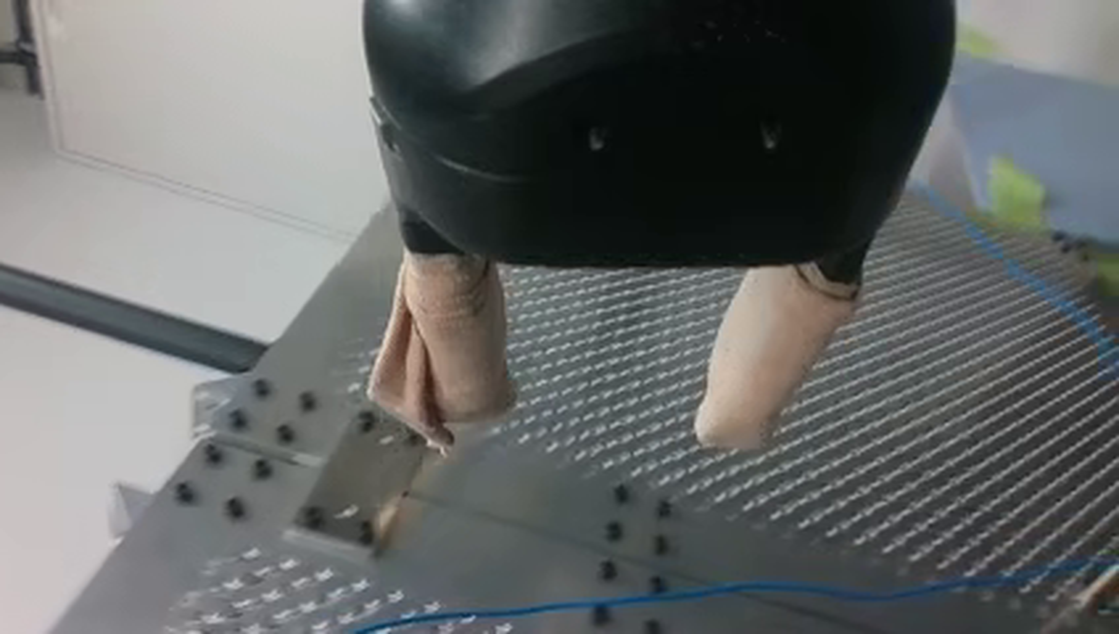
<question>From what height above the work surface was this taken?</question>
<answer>15.2 inches</answer>
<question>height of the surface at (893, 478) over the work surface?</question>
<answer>0.0 inches</answer>
